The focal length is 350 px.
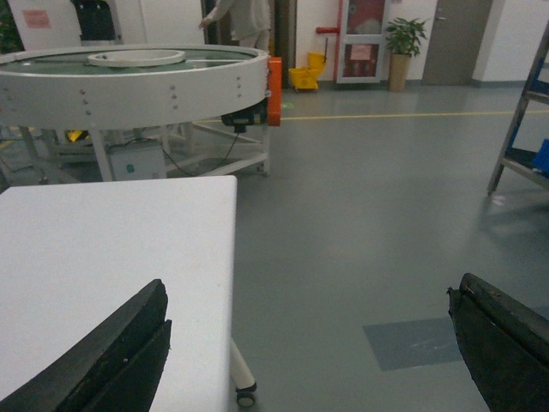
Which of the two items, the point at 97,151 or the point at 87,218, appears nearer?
the point at 87,218

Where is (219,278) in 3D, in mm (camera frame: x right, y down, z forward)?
(-88, 89, 484)

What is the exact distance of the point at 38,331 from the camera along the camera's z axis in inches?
16.00

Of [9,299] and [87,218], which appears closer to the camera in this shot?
[9,299]

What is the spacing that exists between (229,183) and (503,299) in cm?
68.4

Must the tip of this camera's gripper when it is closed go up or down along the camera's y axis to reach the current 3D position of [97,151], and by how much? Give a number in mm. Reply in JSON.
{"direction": "up", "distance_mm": 322}

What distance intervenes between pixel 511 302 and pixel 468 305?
1.0cm

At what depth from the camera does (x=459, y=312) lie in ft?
0.318

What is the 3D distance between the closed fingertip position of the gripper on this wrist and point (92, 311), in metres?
0.428

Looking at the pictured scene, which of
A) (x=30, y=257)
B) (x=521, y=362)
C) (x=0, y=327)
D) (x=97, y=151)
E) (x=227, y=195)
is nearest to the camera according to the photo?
(x=521, y=362)

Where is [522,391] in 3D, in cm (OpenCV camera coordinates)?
(5.3, 3.9, 7.6)

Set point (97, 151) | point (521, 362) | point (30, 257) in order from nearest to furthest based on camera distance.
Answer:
point (521, 362), point (30, 257), point (97, 151)

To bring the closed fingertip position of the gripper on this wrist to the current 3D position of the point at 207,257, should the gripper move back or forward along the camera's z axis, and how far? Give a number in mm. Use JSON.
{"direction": "forward", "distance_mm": 425}

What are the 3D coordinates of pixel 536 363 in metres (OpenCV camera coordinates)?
(0.053, 0.031, 0.072)

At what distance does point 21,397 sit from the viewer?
6.0 cm

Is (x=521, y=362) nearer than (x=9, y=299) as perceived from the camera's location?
Yes

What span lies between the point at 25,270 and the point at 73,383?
0.563 meters

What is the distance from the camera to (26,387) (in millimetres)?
62

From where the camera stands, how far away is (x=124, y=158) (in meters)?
1.710

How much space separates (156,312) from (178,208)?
58.8 cm

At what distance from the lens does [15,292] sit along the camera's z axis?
0.466 m

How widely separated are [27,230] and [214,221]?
328 millimetres

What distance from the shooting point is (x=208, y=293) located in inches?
17.97

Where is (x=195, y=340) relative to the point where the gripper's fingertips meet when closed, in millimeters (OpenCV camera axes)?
(-107, 119, 290)

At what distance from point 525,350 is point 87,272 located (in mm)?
546

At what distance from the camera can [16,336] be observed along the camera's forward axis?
401 mm

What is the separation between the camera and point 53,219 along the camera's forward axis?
63.3 cm
